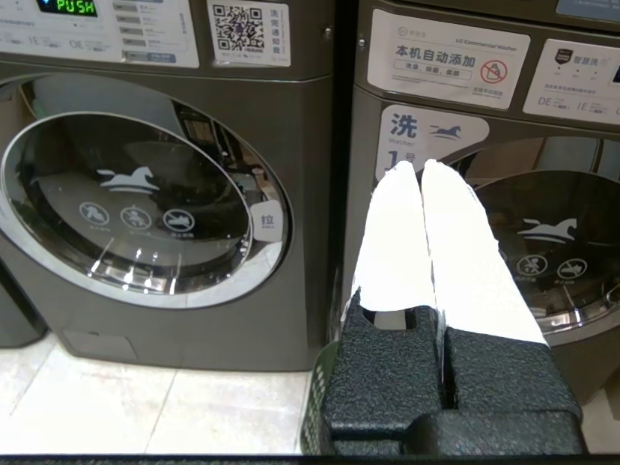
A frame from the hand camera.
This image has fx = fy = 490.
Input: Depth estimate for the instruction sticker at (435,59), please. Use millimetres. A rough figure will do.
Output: 624 millimetres
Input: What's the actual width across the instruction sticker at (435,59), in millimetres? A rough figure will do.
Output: 100 millimetres
